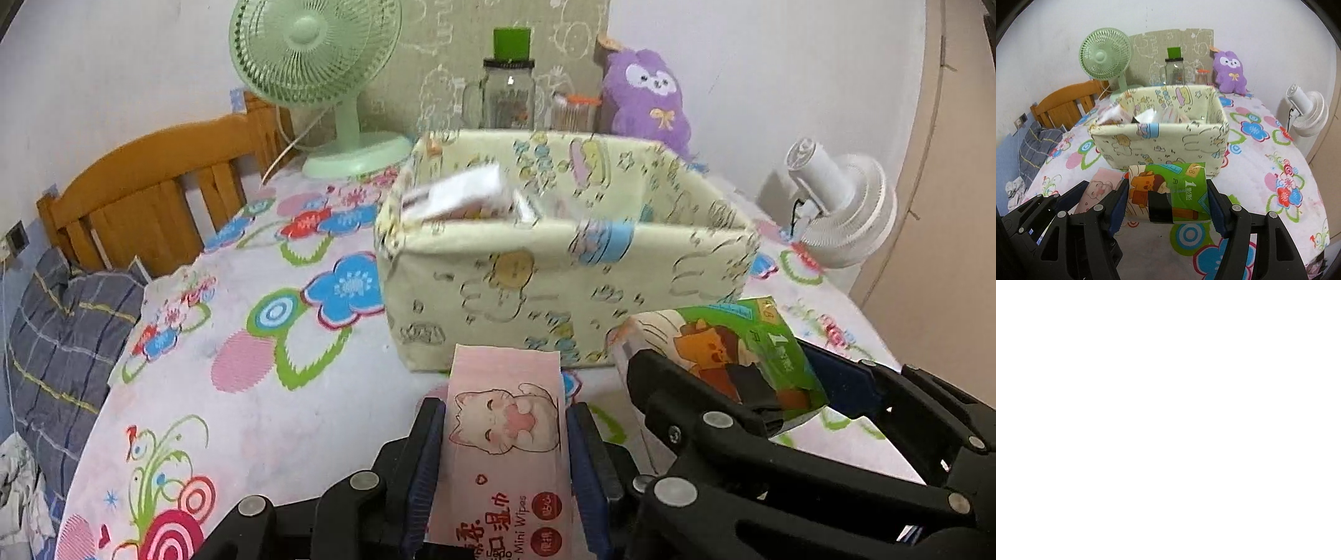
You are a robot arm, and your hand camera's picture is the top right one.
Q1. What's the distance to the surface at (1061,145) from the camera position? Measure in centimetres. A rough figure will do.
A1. Maybe 33 centimetres.

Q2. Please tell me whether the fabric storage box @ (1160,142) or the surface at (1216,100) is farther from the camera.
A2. I'd go with the surface at (1216,100).

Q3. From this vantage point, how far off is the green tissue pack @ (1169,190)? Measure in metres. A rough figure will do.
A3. Approximately 0.10 metres.

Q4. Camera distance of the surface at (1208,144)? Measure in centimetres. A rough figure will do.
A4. About 16 centimetres from the camera.

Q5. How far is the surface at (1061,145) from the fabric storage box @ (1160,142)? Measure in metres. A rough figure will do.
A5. roughly 0.37 metres

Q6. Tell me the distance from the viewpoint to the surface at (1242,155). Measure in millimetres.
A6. Approximately 227 millimetres.

